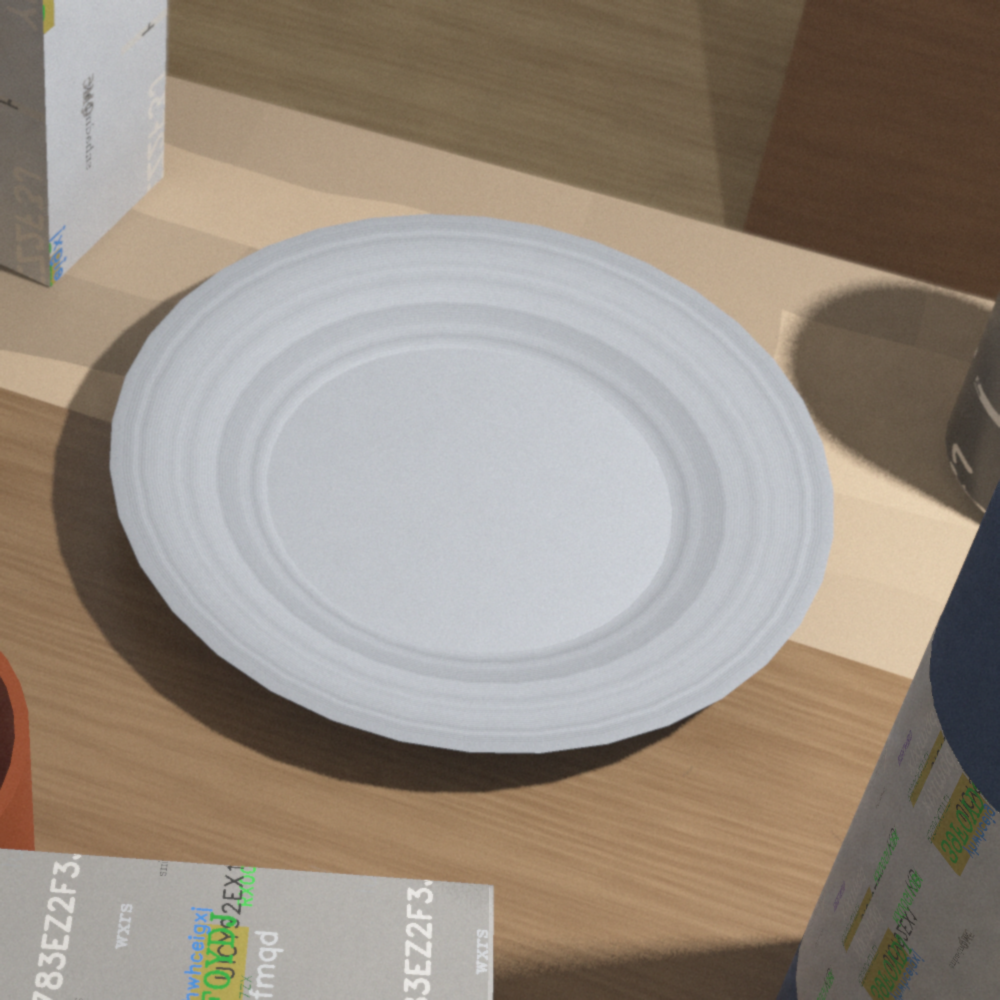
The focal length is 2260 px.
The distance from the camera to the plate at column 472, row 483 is 659 millimeters.
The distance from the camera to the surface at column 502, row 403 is 682 millimeters.
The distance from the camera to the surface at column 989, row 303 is 750 millimeters.
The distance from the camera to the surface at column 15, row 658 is 602 millimeters.
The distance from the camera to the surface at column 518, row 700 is 598 millimeters.
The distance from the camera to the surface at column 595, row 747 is 606 millimeters.
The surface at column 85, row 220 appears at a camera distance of 700 millimeters.
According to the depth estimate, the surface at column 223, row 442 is 650 millimeters from the camera.
